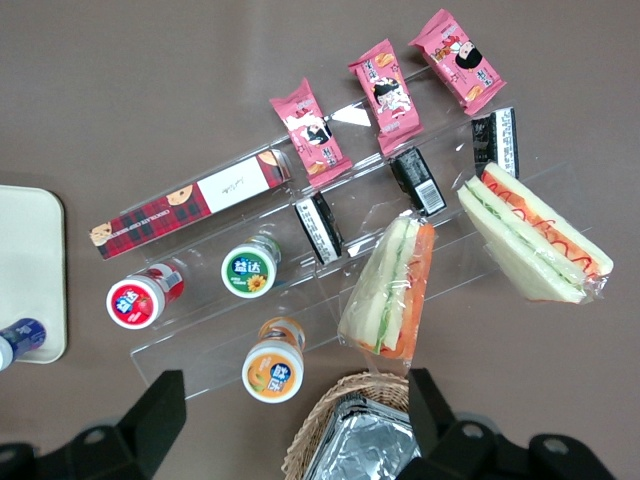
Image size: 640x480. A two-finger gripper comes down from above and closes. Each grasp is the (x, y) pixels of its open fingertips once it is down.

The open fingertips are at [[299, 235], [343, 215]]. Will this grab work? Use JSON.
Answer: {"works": true}

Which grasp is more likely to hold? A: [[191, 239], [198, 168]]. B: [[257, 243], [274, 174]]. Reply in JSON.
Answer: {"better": "A", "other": "finger_hits_object"}

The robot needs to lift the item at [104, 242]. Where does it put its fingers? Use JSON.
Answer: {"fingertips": [[183, 181], [205, 228]]}

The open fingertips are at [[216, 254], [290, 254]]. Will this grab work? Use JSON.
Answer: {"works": true}

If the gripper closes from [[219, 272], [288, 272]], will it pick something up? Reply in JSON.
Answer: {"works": true}

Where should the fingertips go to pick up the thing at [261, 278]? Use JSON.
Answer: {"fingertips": [[226, 243], [280, 288]]}

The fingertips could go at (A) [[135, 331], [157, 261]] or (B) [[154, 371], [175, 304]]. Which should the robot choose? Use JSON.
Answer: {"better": "A", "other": "finger_hits_object"}

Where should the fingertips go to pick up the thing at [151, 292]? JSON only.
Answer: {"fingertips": [[125, 268], [165, 324]]}

